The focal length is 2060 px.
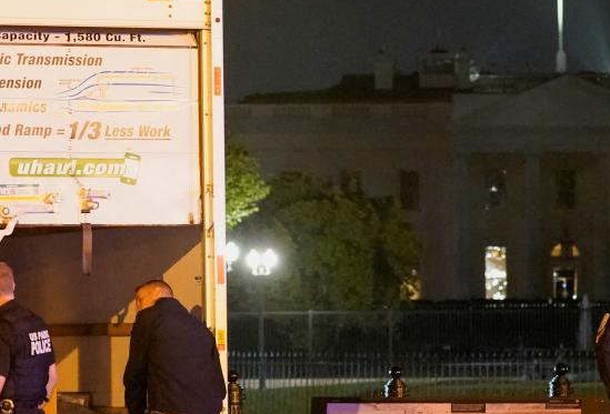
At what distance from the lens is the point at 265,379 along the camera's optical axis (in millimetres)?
37767

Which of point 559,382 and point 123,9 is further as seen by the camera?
point 559,382

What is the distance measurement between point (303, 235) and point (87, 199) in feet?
163

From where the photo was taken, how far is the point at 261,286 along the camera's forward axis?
5813 cm

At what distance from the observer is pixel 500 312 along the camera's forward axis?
4596 cm

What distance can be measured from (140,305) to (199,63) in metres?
1.55

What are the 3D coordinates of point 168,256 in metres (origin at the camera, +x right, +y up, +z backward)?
(-0.83, -0.30, -12.50)

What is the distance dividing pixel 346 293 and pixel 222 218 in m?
49.8

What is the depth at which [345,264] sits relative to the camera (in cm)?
6159

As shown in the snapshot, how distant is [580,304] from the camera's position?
4703 centimetres

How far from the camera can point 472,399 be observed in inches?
514

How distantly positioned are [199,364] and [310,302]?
49.5 metres

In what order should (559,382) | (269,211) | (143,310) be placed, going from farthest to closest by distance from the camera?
(269,211), (559,382), (143,310)

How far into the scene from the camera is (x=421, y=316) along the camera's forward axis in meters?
48.2

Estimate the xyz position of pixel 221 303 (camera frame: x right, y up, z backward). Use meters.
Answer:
(-0.48, -0.55, -11.82)

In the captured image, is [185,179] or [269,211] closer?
[185,179]

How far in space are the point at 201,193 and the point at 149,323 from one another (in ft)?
3.64

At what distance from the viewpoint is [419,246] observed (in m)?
66.2

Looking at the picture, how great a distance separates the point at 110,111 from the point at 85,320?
5.80ft

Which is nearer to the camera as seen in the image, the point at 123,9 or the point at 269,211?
the point at 123,9

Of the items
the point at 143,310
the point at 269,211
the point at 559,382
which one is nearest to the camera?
the point at 143,310

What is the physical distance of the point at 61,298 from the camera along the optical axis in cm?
1308

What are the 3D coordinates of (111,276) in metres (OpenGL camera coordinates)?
(-1.21, -0.44, -12.96)
